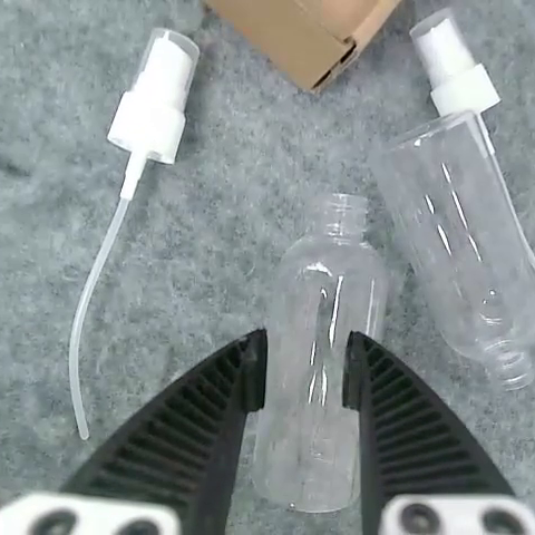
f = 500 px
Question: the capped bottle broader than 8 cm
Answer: no

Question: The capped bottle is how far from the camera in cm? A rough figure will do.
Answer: 22 cm or so.

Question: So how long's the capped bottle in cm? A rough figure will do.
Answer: 12 cm, roughly.

